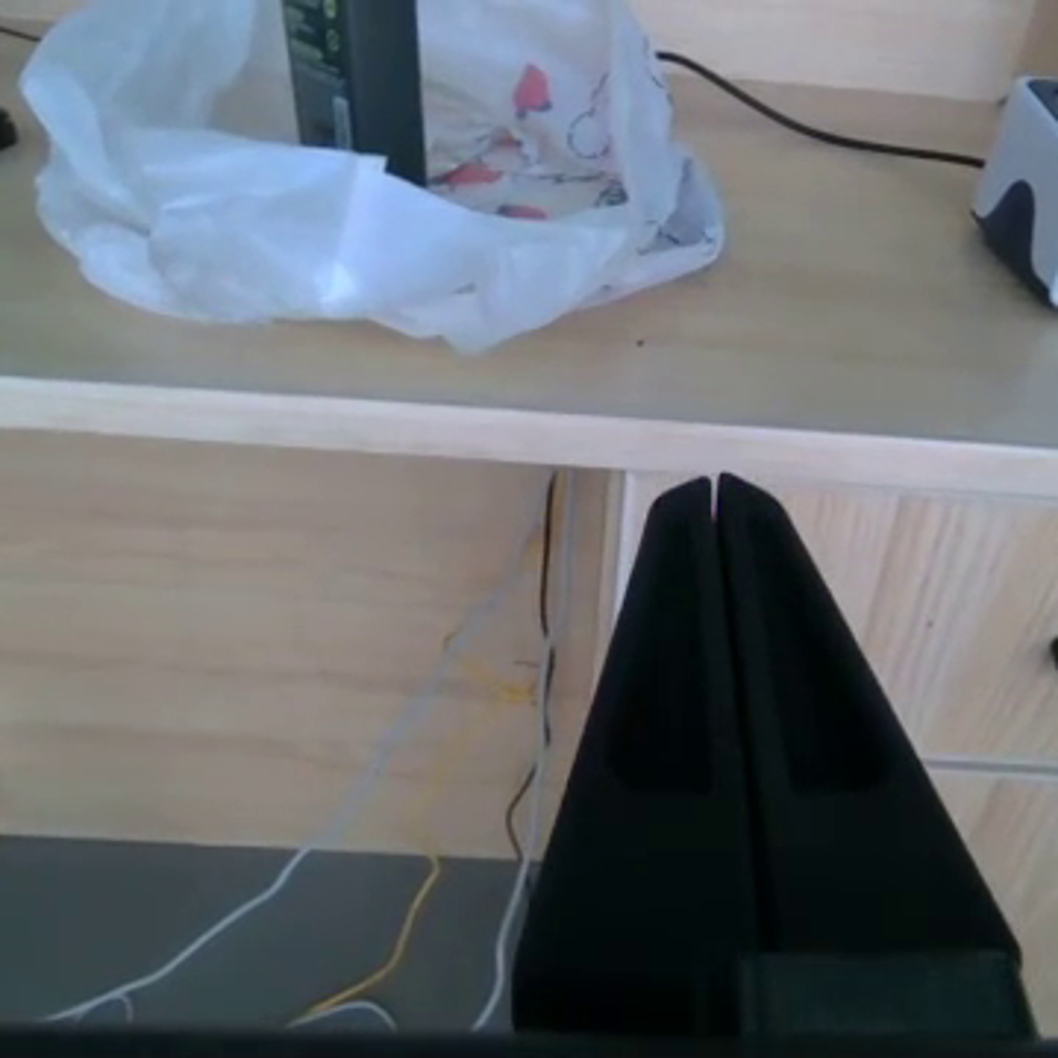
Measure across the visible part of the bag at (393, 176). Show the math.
True span: about 26.3 cm
Edge pixels: (39, 176), (709, 176)
Span in pixels = 709 - 39 = 670 px
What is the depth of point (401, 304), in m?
0.27
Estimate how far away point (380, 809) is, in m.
1.18
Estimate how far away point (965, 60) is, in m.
0.64
